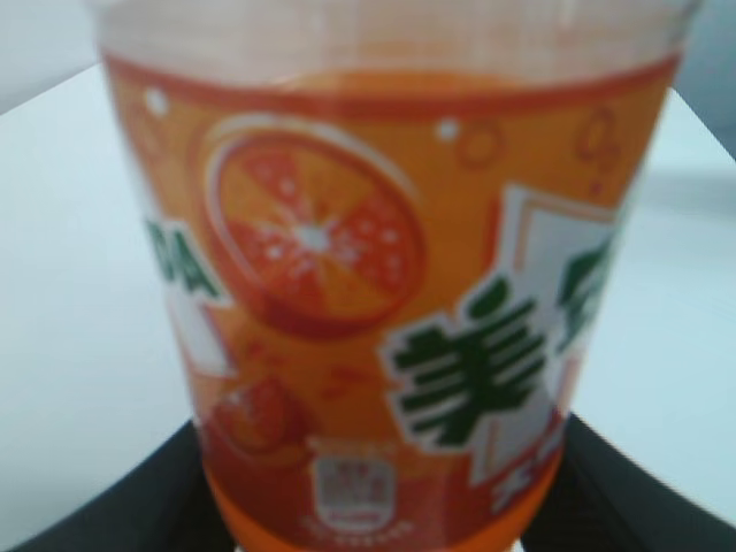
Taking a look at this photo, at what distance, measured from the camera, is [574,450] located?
88mm

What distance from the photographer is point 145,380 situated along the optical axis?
225 millimetres

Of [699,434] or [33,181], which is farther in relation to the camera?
[33,181]

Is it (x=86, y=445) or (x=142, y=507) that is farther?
(x=86, y=445)

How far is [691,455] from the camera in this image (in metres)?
0.204

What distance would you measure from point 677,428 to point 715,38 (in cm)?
46.1

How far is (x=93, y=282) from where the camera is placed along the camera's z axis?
27.0 cm

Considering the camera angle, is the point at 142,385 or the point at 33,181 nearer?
the point at 142,385

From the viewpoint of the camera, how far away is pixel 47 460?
195 millimetres

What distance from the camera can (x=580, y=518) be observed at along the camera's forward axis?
8.1 cm

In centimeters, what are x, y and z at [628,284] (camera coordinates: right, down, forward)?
(12.9, 1.4, 28.3)

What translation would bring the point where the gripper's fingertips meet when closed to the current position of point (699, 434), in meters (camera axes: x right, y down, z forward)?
(0.121, 0.030, 0.092)

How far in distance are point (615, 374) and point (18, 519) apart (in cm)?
22.2

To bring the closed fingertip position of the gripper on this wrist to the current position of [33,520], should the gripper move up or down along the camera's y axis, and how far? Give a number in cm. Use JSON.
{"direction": "down", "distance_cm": 4.7}

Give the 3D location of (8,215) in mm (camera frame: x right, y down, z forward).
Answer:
(-194, -23, 309)

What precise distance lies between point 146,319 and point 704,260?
0.918ft

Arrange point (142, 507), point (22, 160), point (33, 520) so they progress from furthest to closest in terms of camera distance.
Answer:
point (22, 160), point (33, 520), point (142, 507)

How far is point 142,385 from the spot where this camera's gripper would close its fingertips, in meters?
0.138

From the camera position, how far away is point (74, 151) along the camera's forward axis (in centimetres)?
36.9

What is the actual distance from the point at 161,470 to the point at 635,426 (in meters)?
0.187

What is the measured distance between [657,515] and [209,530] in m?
0.065

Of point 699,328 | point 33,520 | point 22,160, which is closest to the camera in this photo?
point 33,520

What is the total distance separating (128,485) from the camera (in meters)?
0.082

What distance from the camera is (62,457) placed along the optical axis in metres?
0.196

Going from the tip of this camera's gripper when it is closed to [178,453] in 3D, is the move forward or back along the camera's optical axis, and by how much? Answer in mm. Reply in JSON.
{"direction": "back", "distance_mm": 30}

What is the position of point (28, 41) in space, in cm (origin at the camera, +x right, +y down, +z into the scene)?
(-25.6, -16.2, 42.9)

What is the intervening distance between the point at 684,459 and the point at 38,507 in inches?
8.60
